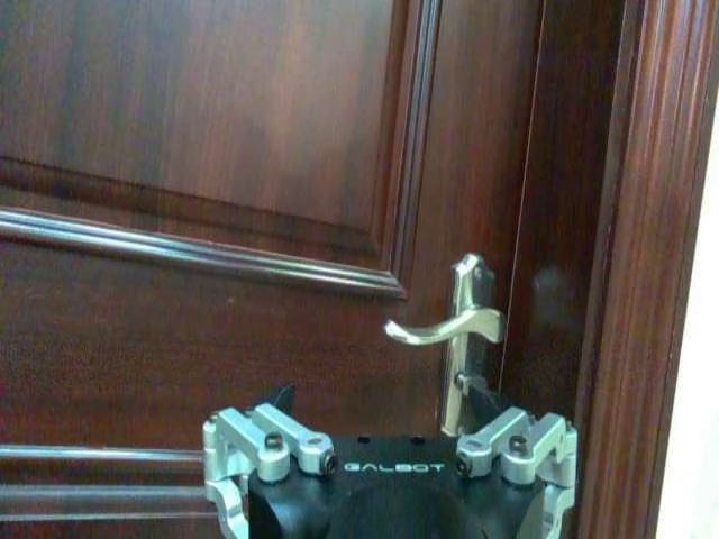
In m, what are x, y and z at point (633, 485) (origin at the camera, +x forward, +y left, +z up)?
(0.286, -0.209, -0.127)

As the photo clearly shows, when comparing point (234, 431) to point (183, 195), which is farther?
point (183, 195)

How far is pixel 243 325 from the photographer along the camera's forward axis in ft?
1.053

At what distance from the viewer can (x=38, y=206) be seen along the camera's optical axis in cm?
28.1

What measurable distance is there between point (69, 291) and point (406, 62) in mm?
324

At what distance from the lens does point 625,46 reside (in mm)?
291

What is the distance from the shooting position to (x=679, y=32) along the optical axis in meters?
0.282

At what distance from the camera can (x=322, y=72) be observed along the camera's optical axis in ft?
1.076

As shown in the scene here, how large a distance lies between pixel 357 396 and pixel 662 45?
1.084 feet

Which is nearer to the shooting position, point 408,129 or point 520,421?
point 520,421

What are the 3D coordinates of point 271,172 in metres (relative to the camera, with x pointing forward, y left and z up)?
(0.322, 0.085, 0.066)

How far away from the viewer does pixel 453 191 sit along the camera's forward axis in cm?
36.4

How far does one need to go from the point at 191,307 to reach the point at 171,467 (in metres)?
0.106

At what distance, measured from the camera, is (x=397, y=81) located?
1.134 ft

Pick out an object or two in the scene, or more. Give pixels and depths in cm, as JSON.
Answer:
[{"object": "silver lever handle", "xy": [444, 327], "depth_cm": 32.0}]

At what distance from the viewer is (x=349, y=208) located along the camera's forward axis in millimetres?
341

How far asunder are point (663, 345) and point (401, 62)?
284 mm

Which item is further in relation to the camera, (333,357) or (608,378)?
(333,357)
